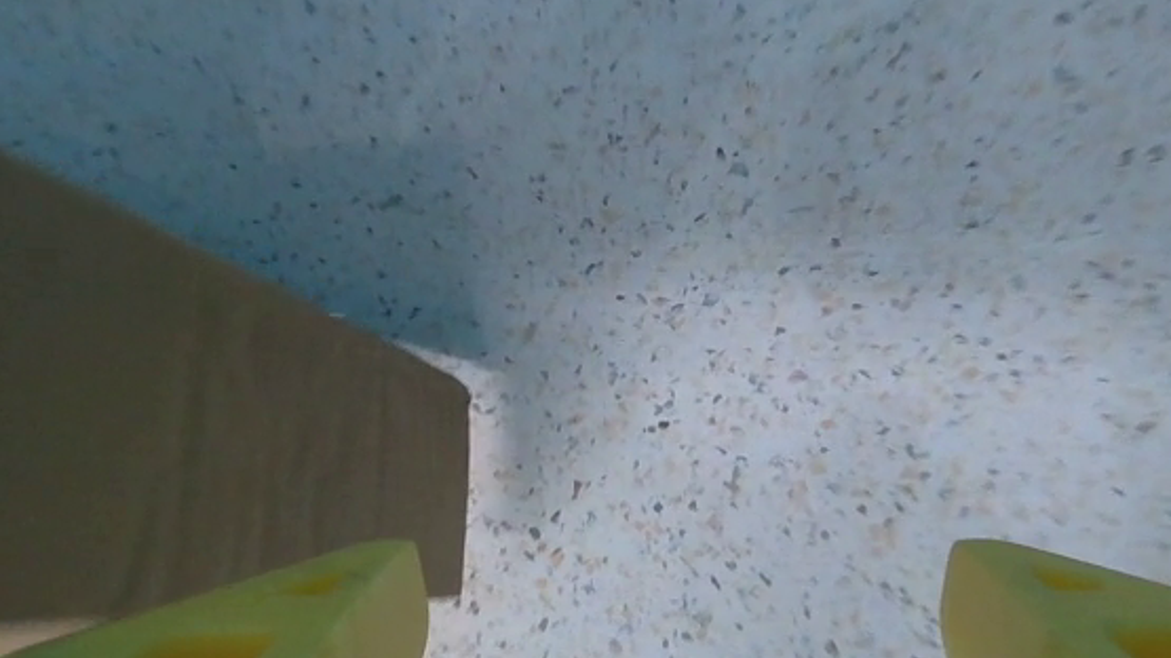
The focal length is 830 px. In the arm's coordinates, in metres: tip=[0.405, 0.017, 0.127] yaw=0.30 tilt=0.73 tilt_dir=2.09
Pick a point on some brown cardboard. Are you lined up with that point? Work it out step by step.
Brown cardboard: at (199, 433)
Spot straight below the gripper: (770, 529)
Offset right in the image ≈ -0.071 m
Offset up in the image ≈ 0.018 m
Image right, in the arm's axes = (cos(yaw), sin(yaw)) = (cos(0.30), sin(0.30)) = (0.955, 0.296)
Image up, in the arm's axes = (-sin(yaw), cos(yaw)) = (-0.296, 0.955)
Move = offset right × image right + offset up × image up = -0.071 × (0.955, 0.296) + 0.018 × (-0.296, 0.955) = (-0.073, -0.004) m
Target = tip + move = (0.405, 0.017) + (-0.073, -0.004) = (0.332, 0.013) m
Distance to move = √((-0.073)² + (-0.004)²) = 0.073 m
Lined up (within 0.02 m)? 0.073 ≥ 0.02, so no
